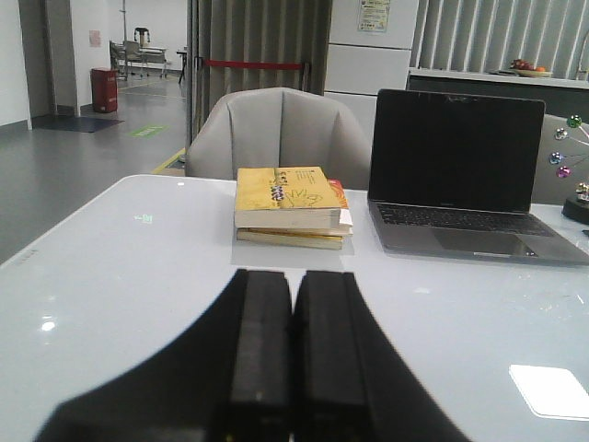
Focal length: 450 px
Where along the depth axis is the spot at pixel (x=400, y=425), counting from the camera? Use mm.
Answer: 66 mm
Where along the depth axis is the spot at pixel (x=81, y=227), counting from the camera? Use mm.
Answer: 661 mm
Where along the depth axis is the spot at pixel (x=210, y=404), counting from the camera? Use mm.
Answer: 66 mm
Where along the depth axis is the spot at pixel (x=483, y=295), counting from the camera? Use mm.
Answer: 553 mm
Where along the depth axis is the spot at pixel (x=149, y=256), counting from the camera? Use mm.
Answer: 588 mm
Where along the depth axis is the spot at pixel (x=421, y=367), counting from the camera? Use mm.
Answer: 415 mm
